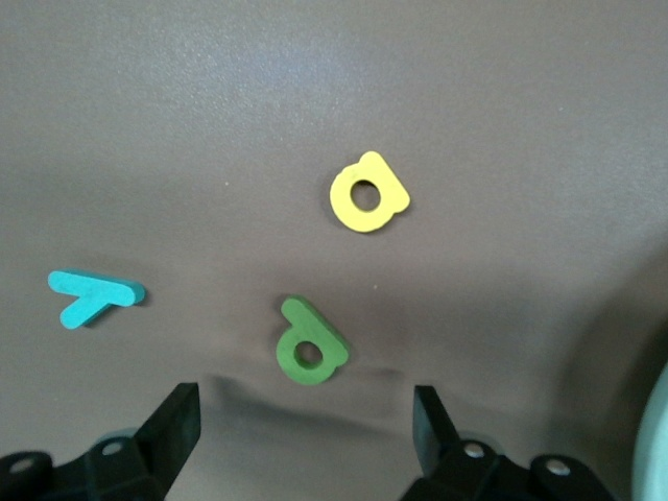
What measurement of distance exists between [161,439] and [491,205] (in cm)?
13.5

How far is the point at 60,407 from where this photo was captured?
0.558 feet

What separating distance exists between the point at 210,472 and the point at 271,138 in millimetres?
140

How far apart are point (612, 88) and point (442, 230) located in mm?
77

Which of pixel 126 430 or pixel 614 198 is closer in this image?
pixel 614 198

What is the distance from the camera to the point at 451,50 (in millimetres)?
143

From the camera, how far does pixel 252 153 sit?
0.496 ft

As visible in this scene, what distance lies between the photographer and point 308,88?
147 mm

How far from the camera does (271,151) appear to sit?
0.495 feet

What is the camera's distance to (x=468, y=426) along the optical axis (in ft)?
0.526

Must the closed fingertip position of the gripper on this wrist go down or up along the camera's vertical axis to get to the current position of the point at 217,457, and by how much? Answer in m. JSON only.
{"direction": "down", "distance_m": 0.027}

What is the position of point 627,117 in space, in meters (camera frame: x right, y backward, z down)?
(0.103, -0.142, -0.048)

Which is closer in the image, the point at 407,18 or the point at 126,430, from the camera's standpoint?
the point at 407,18

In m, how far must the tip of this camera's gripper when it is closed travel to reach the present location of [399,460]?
0.045

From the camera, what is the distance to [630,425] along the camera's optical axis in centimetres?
15.4

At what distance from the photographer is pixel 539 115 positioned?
0.471 feet

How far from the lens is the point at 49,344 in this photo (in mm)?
166

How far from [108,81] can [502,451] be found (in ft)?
0.690

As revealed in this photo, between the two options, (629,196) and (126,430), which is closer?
(629,196)

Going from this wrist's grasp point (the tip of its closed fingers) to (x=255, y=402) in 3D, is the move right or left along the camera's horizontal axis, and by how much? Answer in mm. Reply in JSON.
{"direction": "left", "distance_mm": 22}

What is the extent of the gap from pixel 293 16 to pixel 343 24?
0.72 inches

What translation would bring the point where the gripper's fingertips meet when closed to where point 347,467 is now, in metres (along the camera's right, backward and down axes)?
(0.015, -0.002, 0.029)

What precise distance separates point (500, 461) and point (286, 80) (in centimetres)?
14.0

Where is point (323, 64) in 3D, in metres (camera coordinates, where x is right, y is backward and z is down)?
(-0.005, -0.146, -0.068)

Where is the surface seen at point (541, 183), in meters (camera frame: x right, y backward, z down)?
(0.075, -0.147, -0.025)
